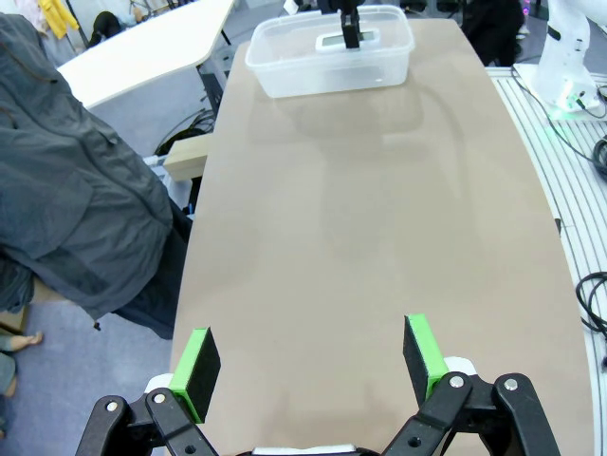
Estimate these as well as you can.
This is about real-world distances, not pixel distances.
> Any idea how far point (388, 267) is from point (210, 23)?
40.2 inches.
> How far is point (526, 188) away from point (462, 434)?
15.2 inches.
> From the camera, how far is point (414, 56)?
26.9 inches.
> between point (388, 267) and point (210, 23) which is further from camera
Point (210, 23).
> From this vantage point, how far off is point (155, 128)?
92.1 inches.
